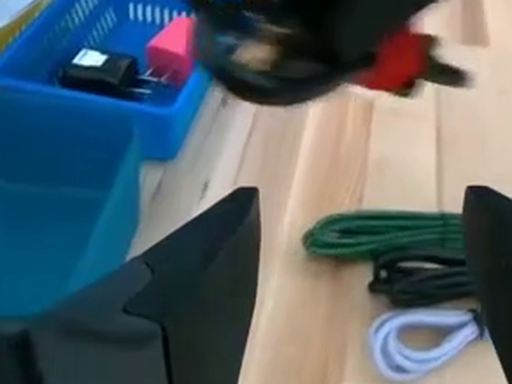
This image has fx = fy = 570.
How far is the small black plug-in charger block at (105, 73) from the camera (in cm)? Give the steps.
Real size ≈ 4.3 cm
Opposite edges: (67, 66), (138, 79)
Size in pixels = √((138 − 67)² + (79 − 66)²) = 72 px
Distance = focal length × real size / size in pixels = 570 × 4.3 / 72 = 34.0 cm
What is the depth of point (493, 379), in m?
0.27
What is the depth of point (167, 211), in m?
0.32
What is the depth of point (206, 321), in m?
0.07
